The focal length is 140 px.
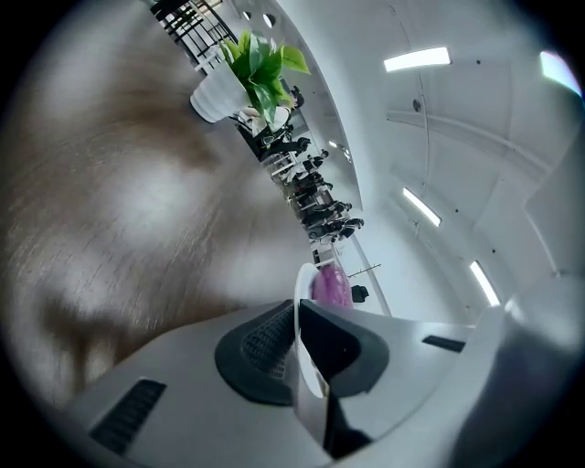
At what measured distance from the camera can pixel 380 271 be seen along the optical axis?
331.7 cm

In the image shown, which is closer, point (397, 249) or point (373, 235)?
point (397, 249)

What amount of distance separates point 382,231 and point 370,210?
3.118 feet

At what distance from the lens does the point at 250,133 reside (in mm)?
1425

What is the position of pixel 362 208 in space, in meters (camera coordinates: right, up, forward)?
(2.402, 0.868, 4.561)

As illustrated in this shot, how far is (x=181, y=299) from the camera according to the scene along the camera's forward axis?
3.41 inches

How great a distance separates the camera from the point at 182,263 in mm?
101

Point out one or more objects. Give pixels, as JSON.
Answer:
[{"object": "eggplant", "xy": [331, 286]}]

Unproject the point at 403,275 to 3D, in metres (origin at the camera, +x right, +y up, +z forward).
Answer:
(2.828, -1.093, 2.966)

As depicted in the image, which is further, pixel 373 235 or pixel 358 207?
pixel 358 207

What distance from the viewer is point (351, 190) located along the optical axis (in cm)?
517.5

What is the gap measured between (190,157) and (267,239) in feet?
0.626

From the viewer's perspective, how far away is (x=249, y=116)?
1.290m

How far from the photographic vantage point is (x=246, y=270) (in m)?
0.180

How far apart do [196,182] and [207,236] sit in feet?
0.238

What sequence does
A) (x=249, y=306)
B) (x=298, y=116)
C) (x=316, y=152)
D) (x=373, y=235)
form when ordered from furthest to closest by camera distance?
(x=316, y=152) > (x=298, y=116) > (x=373, y=235) > (x=249, y=306)

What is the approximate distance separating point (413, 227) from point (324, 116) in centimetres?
543.8

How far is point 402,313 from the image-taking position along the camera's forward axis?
2.506m
